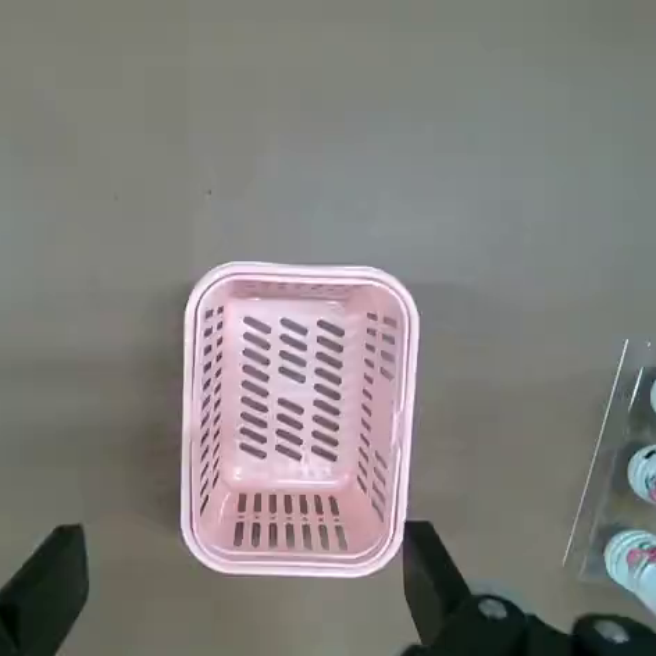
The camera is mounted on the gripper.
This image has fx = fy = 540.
How far does the camera sit from the pink basket @ (300, 353)? Use centimetres. -> Approx. 61.2 cm.
I'm about to grab the pink basket @ (300, 353). How wide is it? Use centimetres. -> Approx. 19.7 cm.
